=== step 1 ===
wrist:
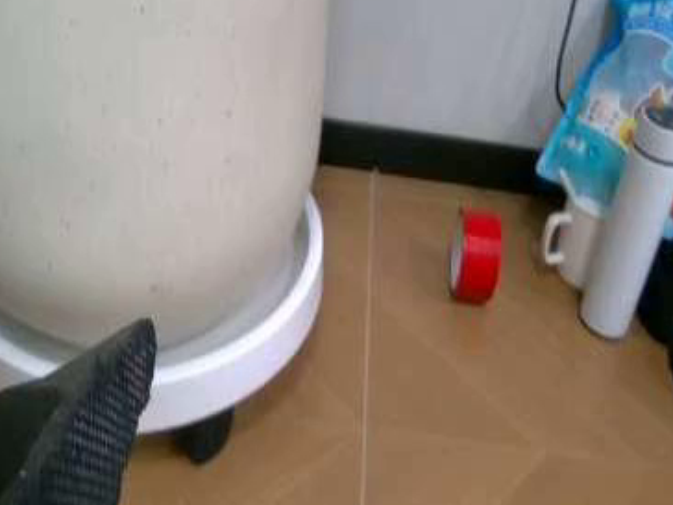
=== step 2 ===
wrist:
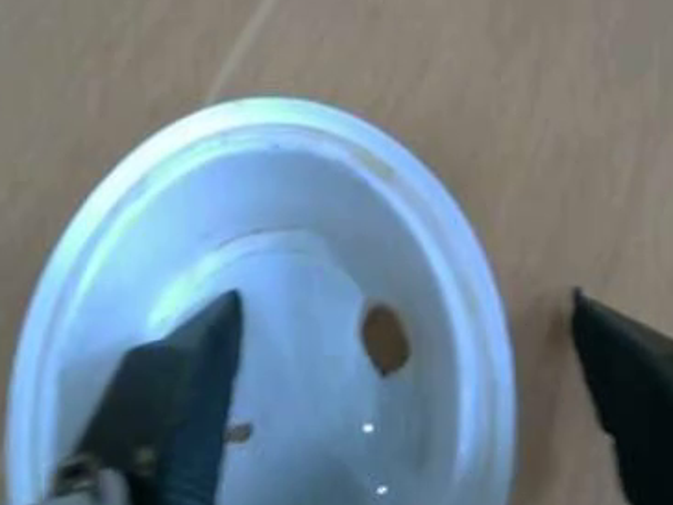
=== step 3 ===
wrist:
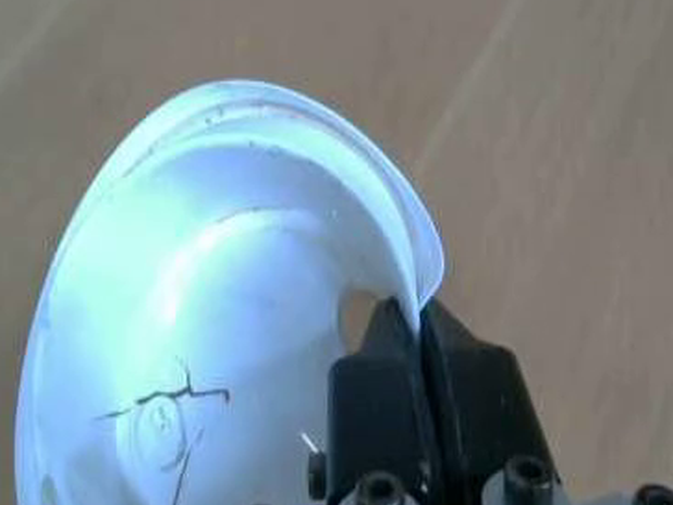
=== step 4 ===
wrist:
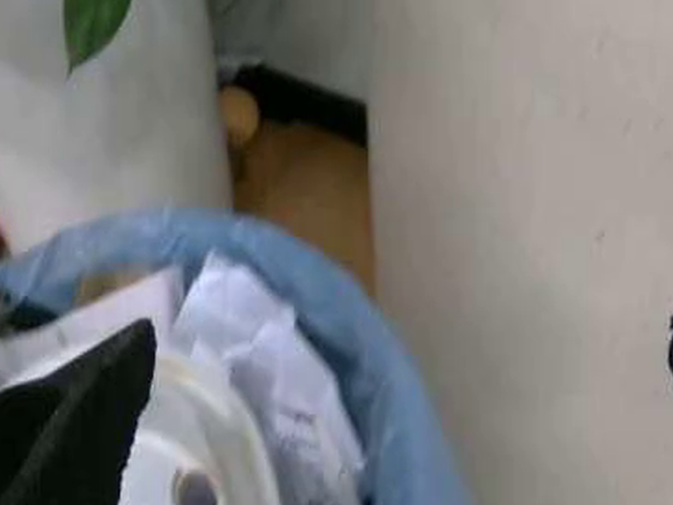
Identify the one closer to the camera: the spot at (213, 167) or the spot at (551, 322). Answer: the spot at (551, 322)
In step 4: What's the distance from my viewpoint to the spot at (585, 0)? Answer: 21.3 cm
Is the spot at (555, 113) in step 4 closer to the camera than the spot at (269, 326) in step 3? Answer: nope
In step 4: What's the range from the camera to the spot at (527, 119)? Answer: 24.6 cm
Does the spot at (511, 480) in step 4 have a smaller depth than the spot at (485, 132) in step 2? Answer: nope
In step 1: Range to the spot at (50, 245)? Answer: 45.4 cm
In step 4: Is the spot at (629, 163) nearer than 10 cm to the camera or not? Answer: nope
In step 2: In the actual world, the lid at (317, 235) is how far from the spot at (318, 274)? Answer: 0.7 cm
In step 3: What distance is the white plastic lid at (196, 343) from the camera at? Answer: 15.1 cm
